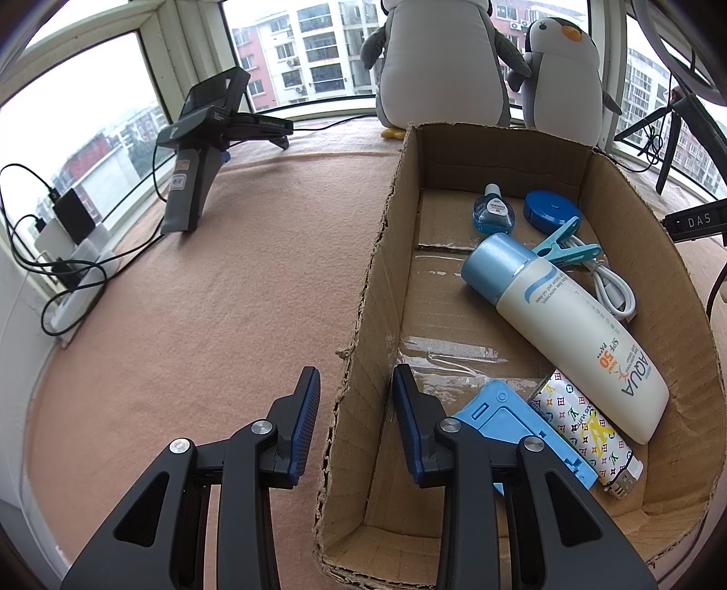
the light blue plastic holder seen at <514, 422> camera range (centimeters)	9.6
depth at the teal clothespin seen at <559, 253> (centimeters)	12.7
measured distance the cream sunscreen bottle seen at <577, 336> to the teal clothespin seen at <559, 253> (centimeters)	5.8
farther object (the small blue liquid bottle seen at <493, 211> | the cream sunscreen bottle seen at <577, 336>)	small blue liquid bottle
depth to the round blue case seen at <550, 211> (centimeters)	15.9
